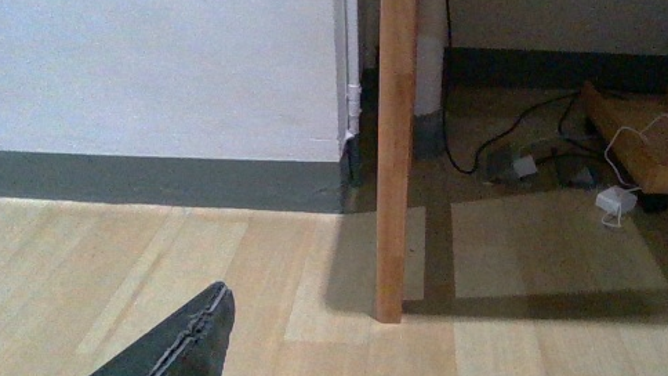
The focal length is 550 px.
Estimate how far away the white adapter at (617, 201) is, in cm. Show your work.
Physical size ≈ 6.8 cm
Edges: (598, 193), (631, 208)
Size in the image = √((631 - 598)² + (208 - 193)²) = 36 px
Depth = focal length × physical size / size in the image = 550 × 6.8 / 36 = 103.9 cm
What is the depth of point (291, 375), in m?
0.740
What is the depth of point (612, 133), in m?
1.220
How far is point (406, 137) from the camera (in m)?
0.674
